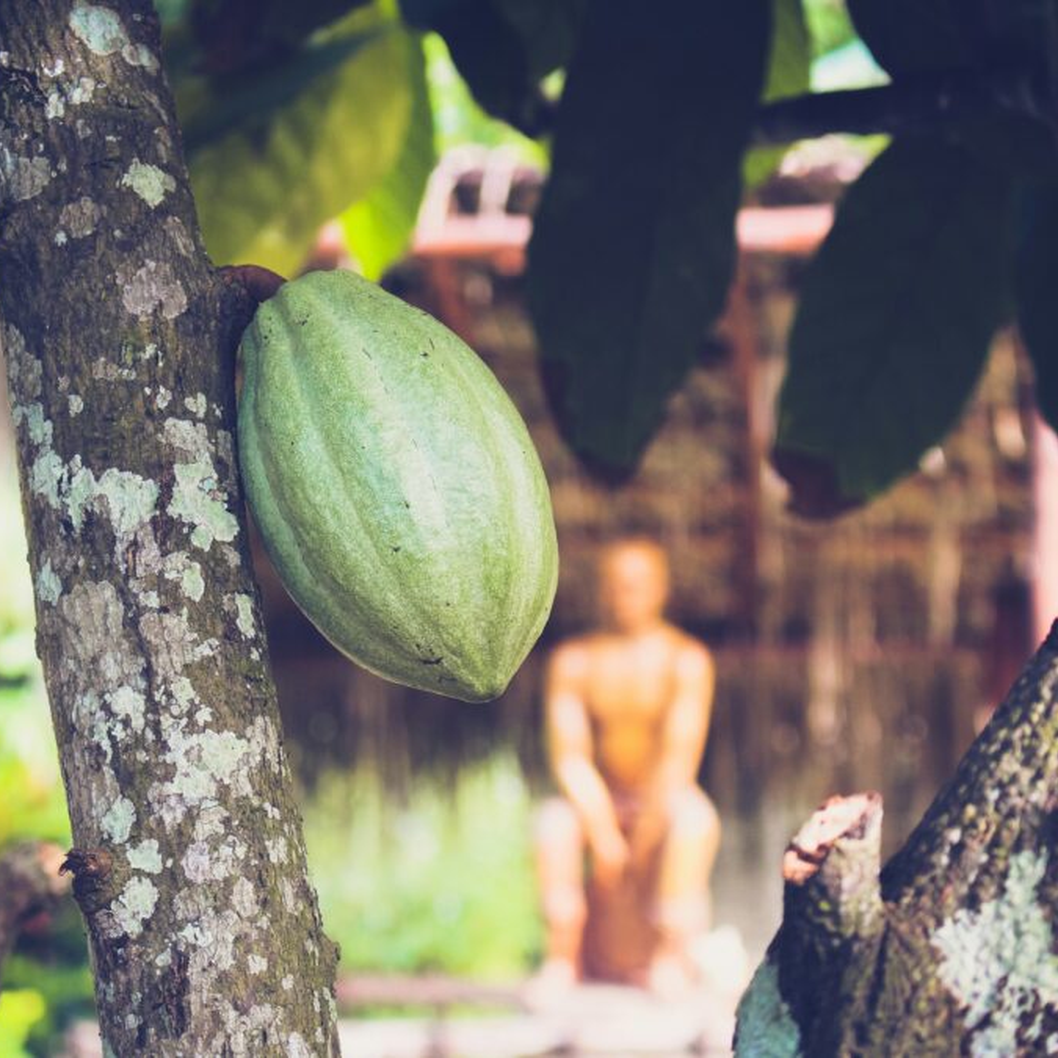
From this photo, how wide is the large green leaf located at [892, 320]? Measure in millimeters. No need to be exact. 82
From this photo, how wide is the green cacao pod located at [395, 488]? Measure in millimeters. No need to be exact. 100
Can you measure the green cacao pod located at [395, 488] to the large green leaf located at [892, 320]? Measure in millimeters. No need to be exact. 275
